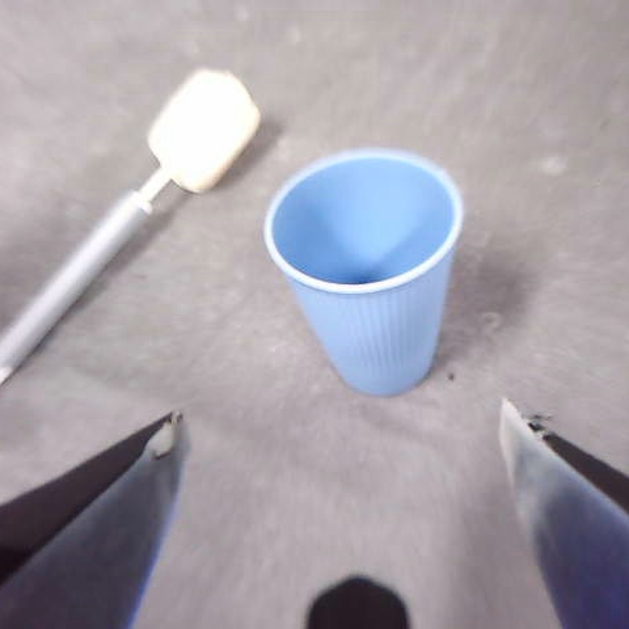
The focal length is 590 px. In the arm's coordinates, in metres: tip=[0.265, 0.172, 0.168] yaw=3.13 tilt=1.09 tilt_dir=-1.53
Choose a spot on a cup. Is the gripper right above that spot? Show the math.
Cup: at (367, 269)
Spot straight below the gripper: (380, 617)
Offset right in the image ≈ 0.001 m
Offset up in the image ≈ 0.152 m
Image right, in the arm's axes = (cos(yaw), sin(yaw)) = (cos(3.13), sin(3.13)) = (-1.000, 0.012)
Image up, in the arm's axes = (-sin(yaw), cos(yaw)) = (-0.012, -1.000)
Move = offset right × image right + offset up × image up = 0.001 × (-1.000, 0.012) + 0.152 × (-0.012, -1.000) = (-0.003, -0.152) m
New position = tip + move = (0.265, 0.172) + (-0.003, -0.152) = (0.262, 0.020) m
Length of the move = √((-0.003)² + (-0.152)²) = 0.152 m
Lined up (within 0.02 m)? 0.152 ≥ 0.02, so no
